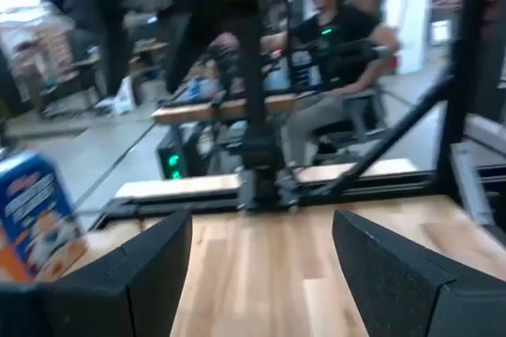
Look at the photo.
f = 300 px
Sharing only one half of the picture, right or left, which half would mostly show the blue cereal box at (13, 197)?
left
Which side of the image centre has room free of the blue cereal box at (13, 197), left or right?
right
